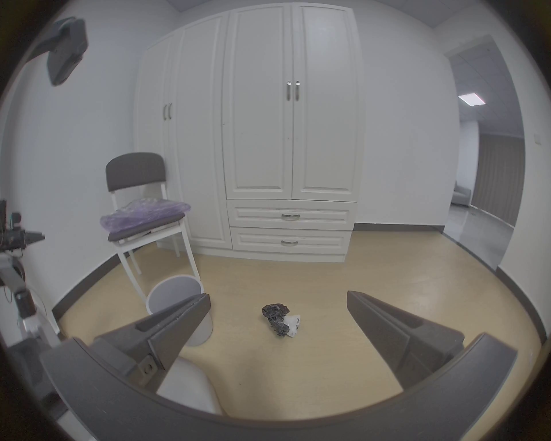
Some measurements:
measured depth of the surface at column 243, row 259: 41.8 inches
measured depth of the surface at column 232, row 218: 36.8 inches
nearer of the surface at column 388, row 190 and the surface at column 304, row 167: The surface at column 304, row 167
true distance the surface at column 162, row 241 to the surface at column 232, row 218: 29.8 inches
